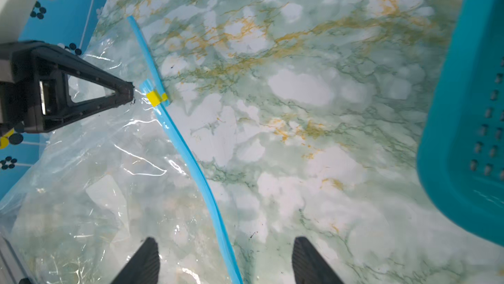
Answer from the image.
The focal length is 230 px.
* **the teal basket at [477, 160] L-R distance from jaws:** right: 22 centimeters
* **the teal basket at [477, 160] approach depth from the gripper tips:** 10 centimeters
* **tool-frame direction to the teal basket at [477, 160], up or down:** down
